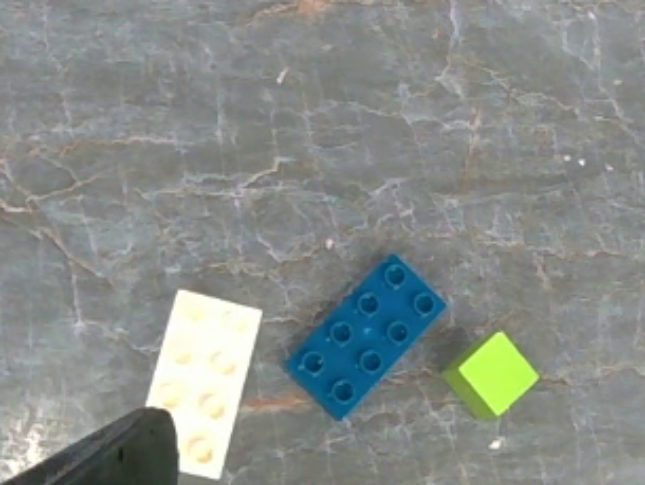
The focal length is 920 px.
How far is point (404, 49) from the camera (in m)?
0.393
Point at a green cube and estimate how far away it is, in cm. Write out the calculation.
Position in the image: (491, 375)
Edge pixels: (464, 400), (521, 355)
Size in pixels = sqrt((521 - 464)^2 + (400 - 355)^2) = 73 px
Real size: about 2.8 cm
Distance = focal length * real size / size in pixels = 920 * 2.8 / 73 = 35.3 cm
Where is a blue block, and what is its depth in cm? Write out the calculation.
Position in the image: (392, 306)
Edge pixels: (311, 393), (420, 277)
Size in pixels = sqrt((420 - 311)^2 + (393 - 277)^2) = 159 px
Real size: about 6.3 cm
Distance = focal length * real size / size in pixels = 920 * 6.3 / 159 = 36.5 cm
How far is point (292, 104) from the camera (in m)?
0.374
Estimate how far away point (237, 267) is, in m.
0.358
